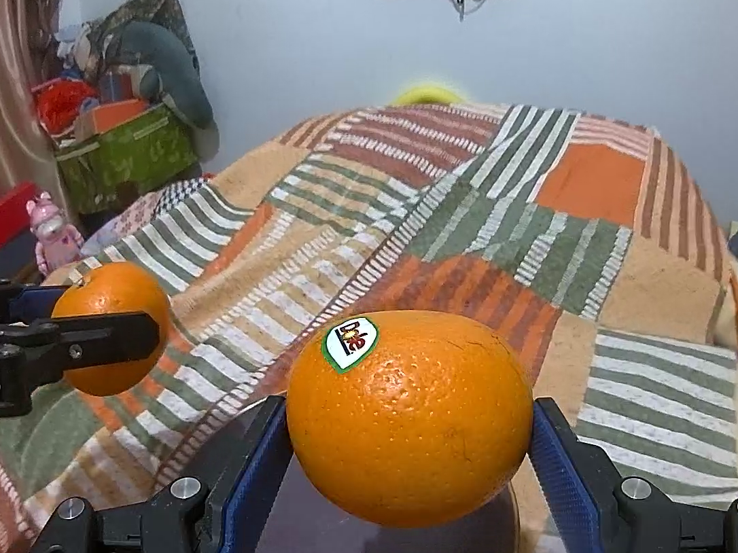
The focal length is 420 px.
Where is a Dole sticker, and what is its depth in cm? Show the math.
Location: (353, 337)
Edges: (327, 360), (371, 321)
Size in pixels = √((371 − 327)² + (360 − 321)²) = 59 px
Actual size ≈ 1.4 cm
Depth = focal length × actual size ÷ size in pixels = 420 × 1.4 ÷ 59 = 10.0 cm
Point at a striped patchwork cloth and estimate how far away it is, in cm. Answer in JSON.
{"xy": [564, 229], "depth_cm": 39.0}
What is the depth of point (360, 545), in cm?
19.3
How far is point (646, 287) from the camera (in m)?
0.355
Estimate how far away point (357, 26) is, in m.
1.102
